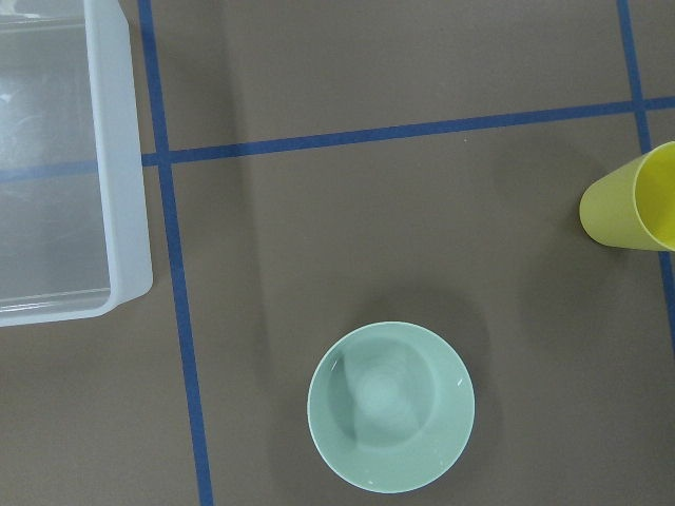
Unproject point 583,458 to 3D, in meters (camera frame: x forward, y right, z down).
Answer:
(0.395, 0.198, 0.163)

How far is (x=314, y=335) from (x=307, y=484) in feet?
0.37

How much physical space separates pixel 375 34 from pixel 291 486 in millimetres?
362

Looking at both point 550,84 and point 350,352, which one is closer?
point 350,352

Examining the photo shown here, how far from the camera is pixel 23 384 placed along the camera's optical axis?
36.2 centimetres

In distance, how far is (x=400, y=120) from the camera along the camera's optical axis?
0.39 meters

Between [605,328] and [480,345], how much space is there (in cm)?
10.6

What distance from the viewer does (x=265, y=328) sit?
379 mm

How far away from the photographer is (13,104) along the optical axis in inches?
14.55

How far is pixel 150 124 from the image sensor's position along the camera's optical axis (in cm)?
37.8

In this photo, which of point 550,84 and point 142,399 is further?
point 550,84

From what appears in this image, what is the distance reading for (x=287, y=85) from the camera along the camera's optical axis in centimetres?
38.8

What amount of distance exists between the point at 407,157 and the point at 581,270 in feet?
0.56

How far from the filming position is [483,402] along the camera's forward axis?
0.39 meters

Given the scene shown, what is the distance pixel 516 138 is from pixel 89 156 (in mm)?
337

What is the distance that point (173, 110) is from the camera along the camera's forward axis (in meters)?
0.38

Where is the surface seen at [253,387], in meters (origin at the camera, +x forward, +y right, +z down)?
(0.377, -0.065, 0.101)

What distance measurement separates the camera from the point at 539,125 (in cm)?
40.4

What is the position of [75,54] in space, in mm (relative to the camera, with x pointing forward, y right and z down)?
(375, -201, -155)

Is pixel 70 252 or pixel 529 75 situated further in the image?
pixel 529 75

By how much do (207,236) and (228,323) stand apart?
2.70 inches
